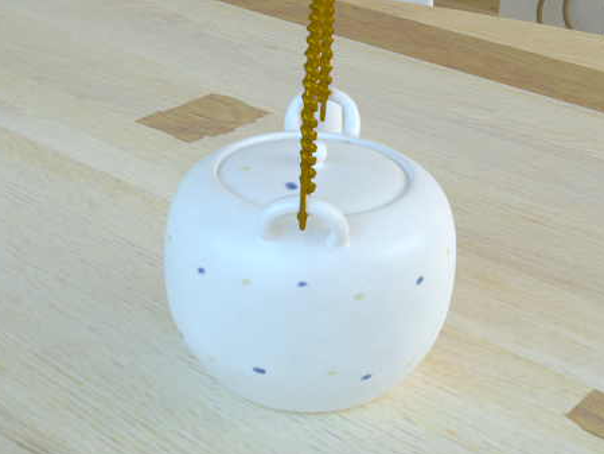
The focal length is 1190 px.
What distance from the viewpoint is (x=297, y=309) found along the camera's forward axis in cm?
54

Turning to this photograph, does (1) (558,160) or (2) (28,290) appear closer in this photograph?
(2) (28,290)

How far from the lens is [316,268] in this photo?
533 millimetres

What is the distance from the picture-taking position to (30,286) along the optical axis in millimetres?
688

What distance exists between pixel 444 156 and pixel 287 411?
0.34 meters

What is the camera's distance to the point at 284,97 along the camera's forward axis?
976mm

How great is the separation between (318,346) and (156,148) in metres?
0.36

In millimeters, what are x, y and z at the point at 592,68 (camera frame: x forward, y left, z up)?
(1078, -264, 144)

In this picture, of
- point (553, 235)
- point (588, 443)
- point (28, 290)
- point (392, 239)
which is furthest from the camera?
point (553, 235)

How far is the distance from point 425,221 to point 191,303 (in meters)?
0.12

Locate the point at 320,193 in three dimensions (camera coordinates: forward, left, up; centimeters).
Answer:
(56, -1, 2)

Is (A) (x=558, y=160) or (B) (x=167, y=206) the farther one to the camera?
(A) (x=558, y=160)

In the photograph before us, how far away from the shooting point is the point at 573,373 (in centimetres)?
63

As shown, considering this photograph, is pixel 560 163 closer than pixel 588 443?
No

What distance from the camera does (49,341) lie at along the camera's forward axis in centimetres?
64

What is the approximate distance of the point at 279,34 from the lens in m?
1.13

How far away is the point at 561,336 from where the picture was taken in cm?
67

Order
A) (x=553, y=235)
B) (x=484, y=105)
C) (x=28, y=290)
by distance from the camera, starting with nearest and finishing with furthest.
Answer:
(x=28, y=290) → (x=553, y=235) → (x=484, y=105)

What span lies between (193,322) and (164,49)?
1.81 ft

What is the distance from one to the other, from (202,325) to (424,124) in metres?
0.42

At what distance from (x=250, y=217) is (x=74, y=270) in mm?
199

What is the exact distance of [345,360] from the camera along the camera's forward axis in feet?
1.81

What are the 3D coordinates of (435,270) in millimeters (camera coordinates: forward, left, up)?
(562, -62, -20)
